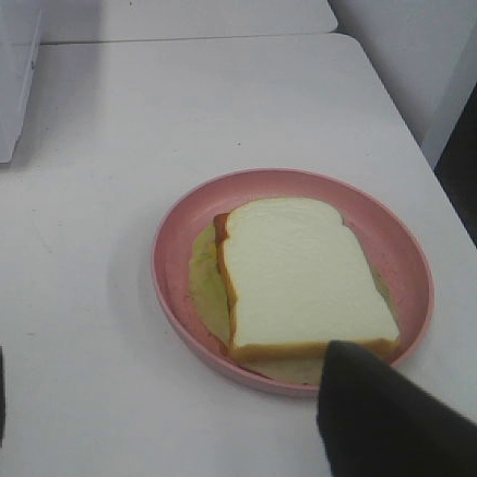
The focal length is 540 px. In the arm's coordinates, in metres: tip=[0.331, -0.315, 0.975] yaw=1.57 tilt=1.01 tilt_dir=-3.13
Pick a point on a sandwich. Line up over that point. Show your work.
Sandwich: pixel (305, 273)
Where the gripper would land: below the picture
Gap right in the picture: about 0.103 m
Gap up in the picture: about 0.163 m
Picture right, in the arm's axes = (cos(yaw), sin(yaw)) = (cos(1.57), sin(1.57)) = (0.001, 1.000)
Picture up, in the arm's axes = (-sin(yaw), cos(yaw)) = (-1.000, 0.001)
Move = gap right * picture right + gap up * picture up = 0.103 * (0.001, 1.000) + 0.163 * (-1.000, 0.001) = (-0.163, 0.103) m
New position = tip + move = (0.331, -0.315) + (-0.163, 0.103) = (0.168, -0.212) m
Distance to move = sqrt((-0.163)^2 + 0.103^2) = 0.193 m
Lined up before moving (within 0.02 m)? 0.193 >= 0.02, so no
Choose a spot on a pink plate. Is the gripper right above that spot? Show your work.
Pink plate: pixel (178, 234)
Where the gripper would land: below the picture
Gap right in the picture: about 0.018 m
Gap up in the picture: about 0.227 m
Picture right, in the arm's axes = (cos(yaw), sin(yaw)) = (cos(1.57), sin(1.57)) = (0.001, 1.000)
Picture up, in the arm's axes = (-sin(yaw), cos(yaw)) = (-1.000, 0.001)
Move = gap right * picture right + gap up * picture up = 0.018 * (0.001, 1.000) + 0.227 * (-1.000, 0.001) = (-0.227, 0.018) m
New position = tip + move = (0.331, -0.315) + (-0.227, 0.018) = (0.104, -0.297) m
Distance to move = sqrt((-0.227)^2 + 0.018^2) = 0.228 m
Lined up (within 0.02 m)? 0.228 >= 0.02, so no
